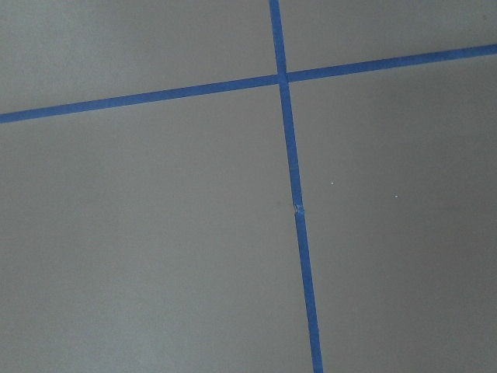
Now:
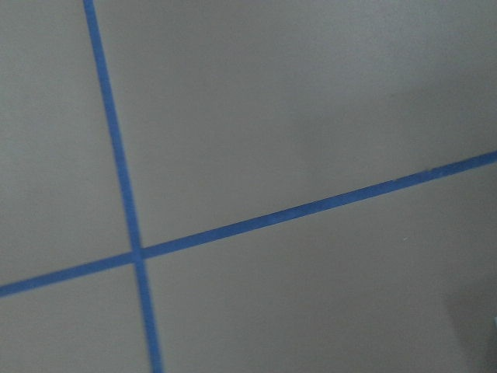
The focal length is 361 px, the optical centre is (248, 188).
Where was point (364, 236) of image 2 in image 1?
[479, 87]
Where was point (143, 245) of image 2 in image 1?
[285, 71]
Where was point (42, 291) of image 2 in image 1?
[200, 98]
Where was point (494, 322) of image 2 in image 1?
out of view
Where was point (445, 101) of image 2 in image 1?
out of view
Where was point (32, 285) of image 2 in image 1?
[192, 92]
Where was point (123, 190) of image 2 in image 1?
[272, 21]
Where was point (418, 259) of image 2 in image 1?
out of view
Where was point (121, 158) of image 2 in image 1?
out of view
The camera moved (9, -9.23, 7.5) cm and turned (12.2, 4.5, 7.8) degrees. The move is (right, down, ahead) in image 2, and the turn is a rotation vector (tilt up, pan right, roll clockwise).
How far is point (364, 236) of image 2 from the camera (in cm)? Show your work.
In image 1: (479, 87)
Lens distortion: small
Corrected for the turn = (479, 87) rotated by (-12.2, -4.5, -7.8) degrees = (423, 143)
Parallax in y = 143 - 236 = -93 px
Pixels from centre = 143 - 188 = -45 px
Depth = (focal length * move down - pixels from centre * move ahead) / parallax = (361 * (-9.23) - (-45) * 7.5) / (-93) = (-3332.03 - (-337.5)) / (-93) = -2994.53 / (-93) = 32.2 cm
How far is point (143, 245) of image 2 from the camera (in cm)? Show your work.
In image 1: (285, 71)
Lens distortion: small
Corrected for the turn = (285, 71) rotated by (-12.2, -4.5, -7.8) degrees = (245, 150)
Parallax in x = 245 - 143 = 102 px
Pixels from centre = 245 - 248 = -3 px
Depth = (focal length * move right - pixels from centre * move ahead) / parallax = (361 * 9 - (-3) * 7.5) / 102 = (3249 - (-22.5)) / 102 = 3271.5 / 102 = 32.1 cm
